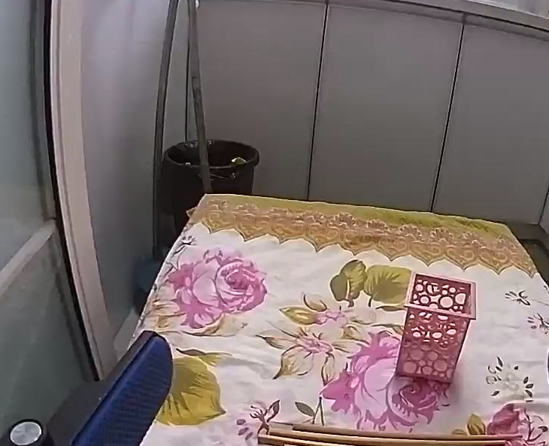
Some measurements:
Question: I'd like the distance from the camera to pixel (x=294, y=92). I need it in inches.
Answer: 52.8in

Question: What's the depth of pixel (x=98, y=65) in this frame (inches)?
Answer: 30.5in

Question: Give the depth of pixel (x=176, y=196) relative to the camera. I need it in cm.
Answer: 121.9cm

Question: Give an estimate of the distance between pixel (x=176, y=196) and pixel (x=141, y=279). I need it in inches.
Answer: 10.0in

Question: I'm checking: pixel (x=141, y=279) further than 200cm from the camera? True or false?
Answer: False

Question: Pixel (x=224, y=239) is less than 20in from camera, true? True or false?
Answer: False

